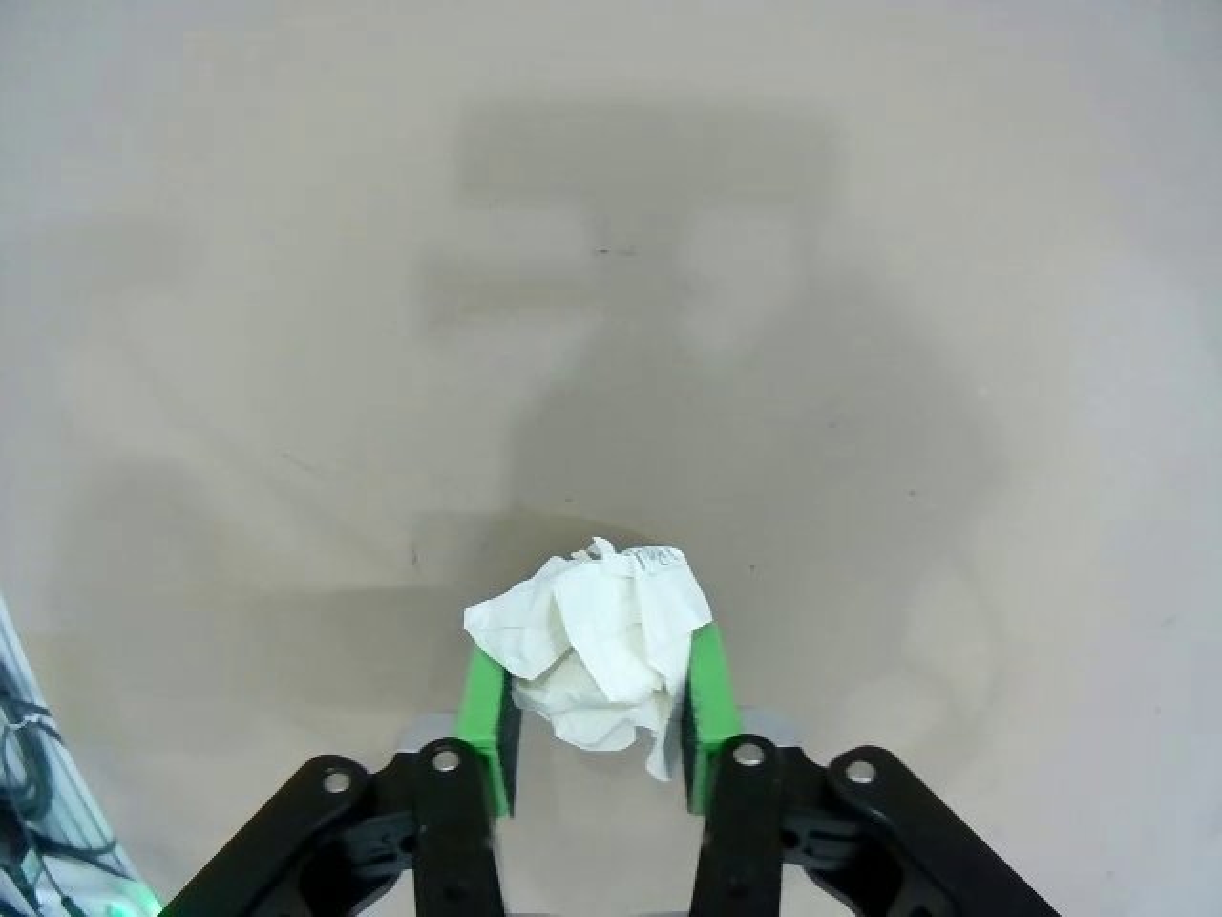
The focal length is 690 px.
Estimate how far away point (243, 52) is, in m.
0.120
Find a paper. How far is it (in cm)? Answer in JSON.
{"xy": [592, 639], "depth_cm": 12.0}
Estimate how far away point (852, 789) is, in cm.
9.0
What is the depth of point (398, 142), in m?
0.127
